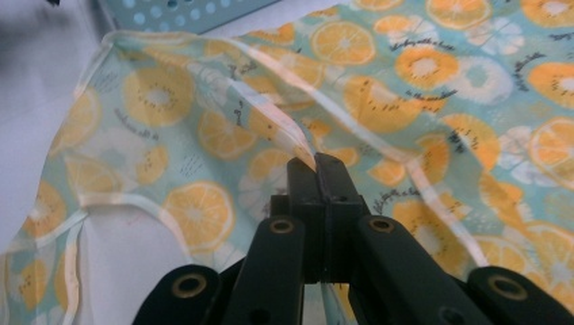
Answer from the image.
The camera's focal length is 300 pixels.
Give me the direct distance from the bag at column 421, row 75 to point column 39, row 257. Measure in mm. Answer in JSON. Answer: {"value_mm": 295}
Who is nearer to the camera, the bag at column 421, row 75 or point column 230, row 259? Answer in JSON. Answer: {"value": "point column 230, row 259"}
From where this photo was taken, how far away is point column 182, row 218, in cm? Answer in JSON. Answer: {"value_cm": 19.2}
